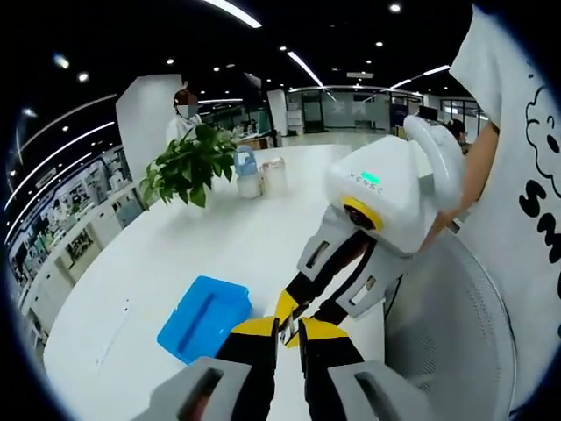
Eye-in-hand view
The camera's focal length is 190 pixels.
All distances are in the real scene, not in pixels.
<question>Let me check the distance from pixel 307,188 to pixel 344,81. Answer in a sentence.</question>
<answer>From pixel 307,188 to pixel 344,81 it is 5.499 metres.</answer>
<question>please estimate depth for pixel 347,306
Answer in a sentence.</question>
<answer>Relative to the camera, pixel 347,306 sits at a depth of 0.133 metres.</answer>
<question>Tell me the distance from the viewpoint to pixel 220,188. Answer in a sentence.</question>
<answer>Pixel 220,188 has a depth from the camera of 0.856 metres.</answer>
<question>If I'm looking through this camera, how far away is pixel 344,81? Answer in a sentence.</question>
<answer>In this image, the depth of pixel 344,81 is roughly 4.054 metres.</answer>
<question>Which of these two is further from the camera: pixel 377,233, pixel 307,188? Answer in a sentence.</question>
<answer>Between pixel 377,233 and pixel 307,188, the one lying at greater depth is pixel 307,188.</answer>
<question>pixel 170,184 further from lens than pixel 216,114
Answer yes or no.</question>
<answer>No.</answer>
